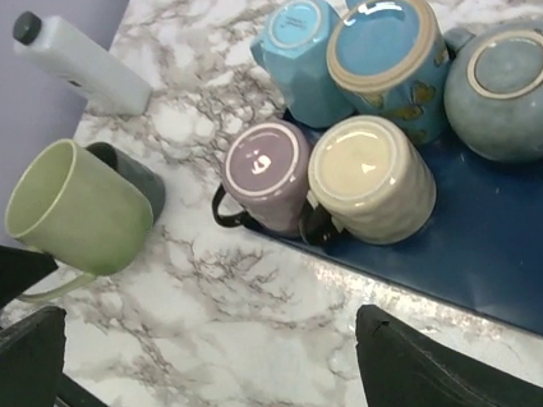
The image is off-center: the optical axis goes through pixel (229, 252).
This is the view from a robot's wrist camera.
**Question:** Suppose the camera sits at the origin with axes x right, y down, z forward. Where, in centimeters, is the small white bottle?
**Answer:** (-20.2, -23.5, 55.7)

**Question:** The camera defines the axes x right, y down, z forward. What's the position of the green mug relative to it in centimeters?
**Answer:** (-11.2, -3.0, 36.4)

